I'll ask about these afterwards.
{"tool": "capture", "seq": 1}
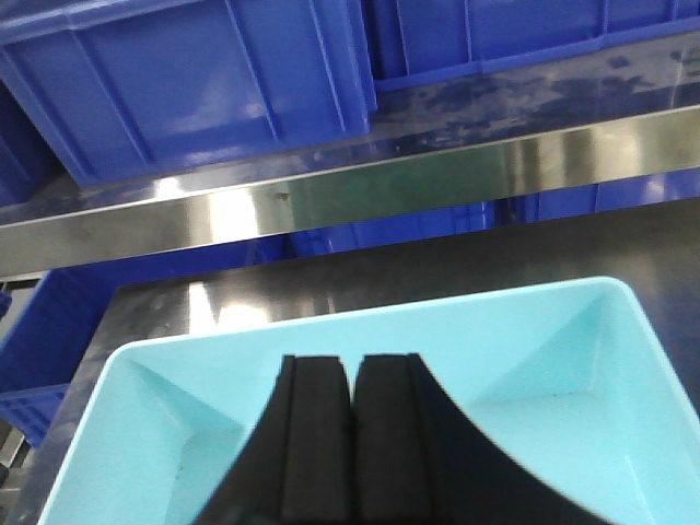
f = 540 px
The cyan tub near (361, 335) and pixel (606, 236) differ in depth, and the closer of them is the cyan tub near (361, 335).
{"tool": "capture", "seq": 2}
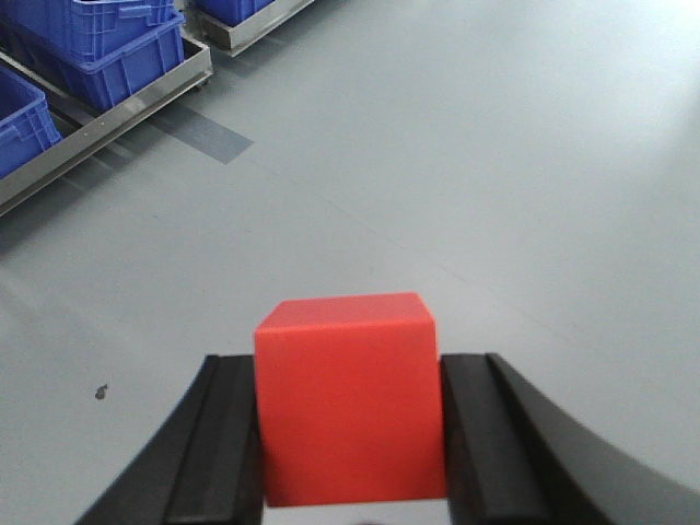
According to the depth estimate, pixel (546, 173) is 163.9 cm from the camera.
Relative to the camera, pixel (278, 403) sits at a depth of 10.8 cm.
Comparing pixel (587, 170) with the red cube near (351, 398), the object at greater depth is pixel (587, 170).
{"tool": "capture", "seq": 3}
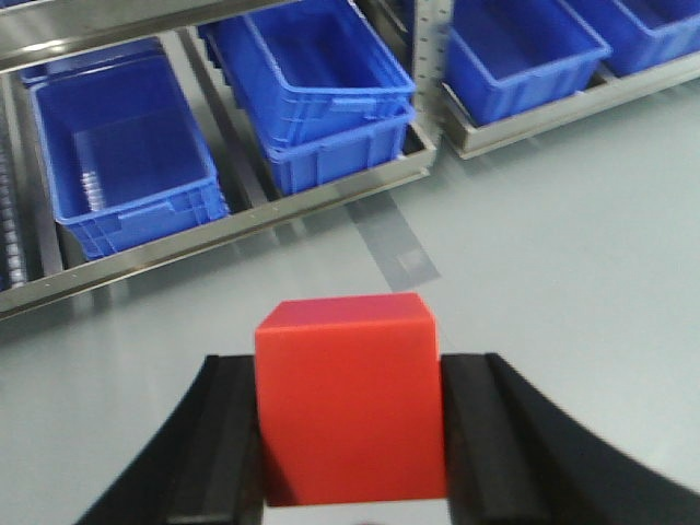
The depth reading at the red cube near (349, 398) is 10.8 cm.
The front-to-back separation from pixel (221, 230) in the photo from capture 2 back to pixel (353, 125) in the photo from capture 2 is 29.1 cm.
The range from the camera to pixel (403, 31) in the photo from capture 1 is 50.8 cm.
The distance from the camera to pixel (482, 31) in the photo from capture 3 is 157.6 cm.
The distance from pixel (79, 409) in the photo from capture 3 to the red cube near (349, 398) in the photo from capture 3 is 127.0 cm.
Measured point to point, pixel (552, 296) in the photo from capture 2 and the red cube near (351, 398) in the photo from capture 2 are 135.2 cm apart.
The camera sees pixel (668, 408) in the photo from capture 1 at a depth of 26.0 cm.
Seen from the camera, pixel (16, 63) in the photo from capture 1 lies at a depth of 50.6 cm.
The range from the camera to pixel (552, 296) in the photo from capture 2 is 135.7 cm.
